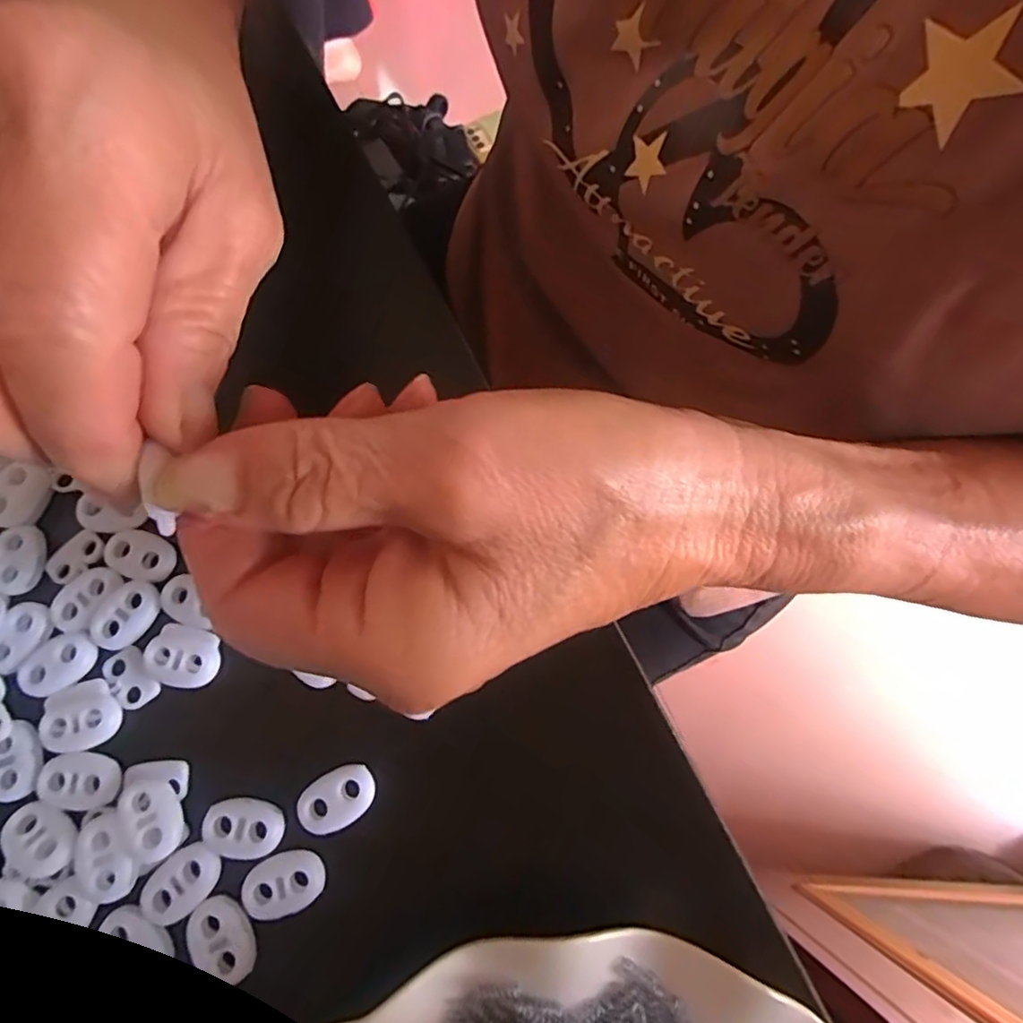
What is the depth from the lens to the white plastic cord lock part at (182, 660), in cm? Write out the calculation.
Edges: (142, 656), (221, 656)
True size across the line of sight ≈ 2.4 cm
Apparent size = 221 - 142 = 79 px
Focal length ≈ 600 px
Depth = focal length * true size / apparent size = 600 * 2.4 / 79 = 18.2 cm
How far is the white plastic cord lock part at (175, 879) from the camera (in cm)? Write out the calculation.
Edges: (147, 918), (213, 852)
True size across the line of sight ≈ 2.7 cm
Apparent size = sqrt((213 - 147)^2 + (918 - 852)^2) = 93 px
Depth = focal length * true size / apparent size = 600 * 2.7 / 93 = 17.4 cm
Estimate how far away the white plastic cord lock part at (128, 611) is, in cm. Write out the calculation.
Edges: (96, 644), (154, 586)
True size across the line of sight ≈ 2.6 cm
Apparent size = sqrt((154 - 96)^2 + (644 - 586)^2) = 82 px
Depth = focal length * true size / apparent size = 600 * 2.6 / 82 = 19.0 cm
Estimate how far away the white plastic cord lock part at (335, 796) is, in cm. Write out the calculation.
Edges: (299, 821), (374, 779)
True size across the line of sight ≈ 2.5 cm
Apparent size = sqrt((374 - 299)^2 + (821 - 779)^2) = 86 px
Depth = focal length * true size / apparent size = 600 * 2.5 / 86 = 17.4 cm
